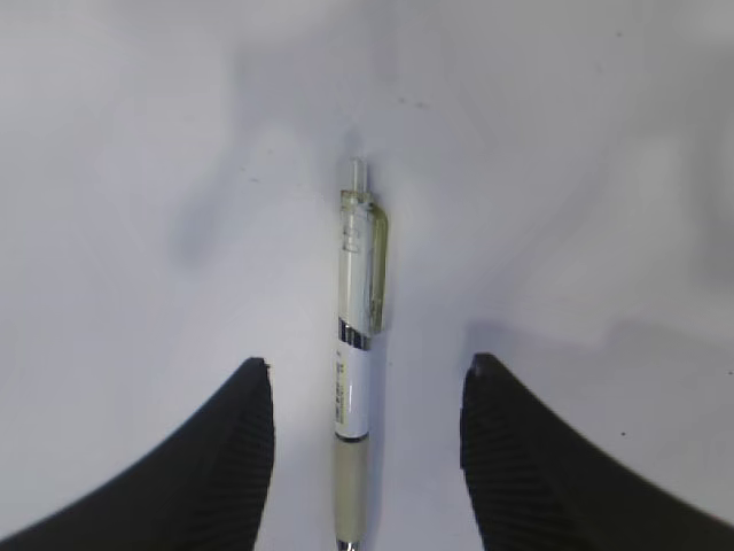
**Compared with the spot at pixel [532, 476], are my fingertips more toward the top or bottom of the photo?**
top

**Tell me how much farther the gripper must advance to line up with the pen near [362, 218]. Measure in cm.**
7.0

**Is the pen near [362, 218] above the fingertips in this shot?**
yes

